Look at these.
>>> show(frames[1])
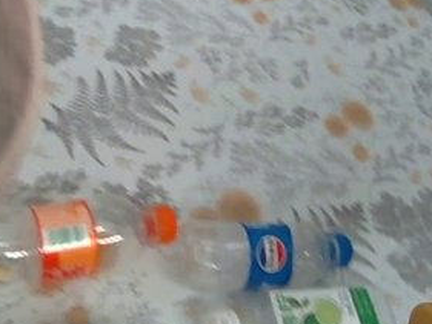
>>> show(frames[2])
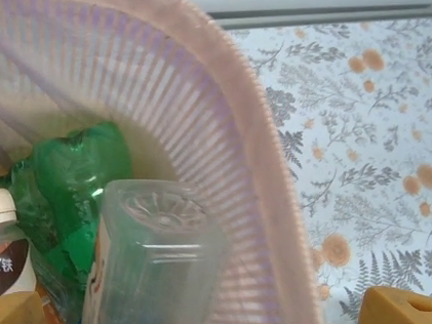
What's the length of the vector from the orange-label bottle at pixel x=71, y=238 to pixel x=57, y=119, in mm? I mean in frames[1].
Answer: 155 mm
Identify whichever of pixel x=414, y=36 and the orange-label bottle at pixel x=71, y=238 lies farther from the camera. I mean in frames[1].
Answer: Pixel x=414, y=36
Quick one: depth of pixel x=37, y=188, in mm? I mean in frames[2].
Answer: 274 mm
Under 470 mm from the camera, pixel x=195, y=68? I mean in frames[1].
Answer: No
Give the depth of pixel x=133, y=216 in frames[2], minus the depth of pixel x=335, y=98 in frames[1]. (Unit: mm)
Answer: -514 mm
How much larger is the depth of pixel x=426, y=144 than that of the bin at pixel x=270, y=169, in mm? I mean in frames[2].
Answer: 474 mm
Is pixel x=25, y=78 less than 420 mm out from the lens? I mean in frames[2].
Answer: Yes
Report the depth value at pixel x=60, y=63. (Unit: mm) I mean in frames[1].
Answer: 571 mm
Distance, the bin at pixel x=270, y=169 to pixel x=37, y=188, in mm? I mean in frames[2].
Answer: 180 mm
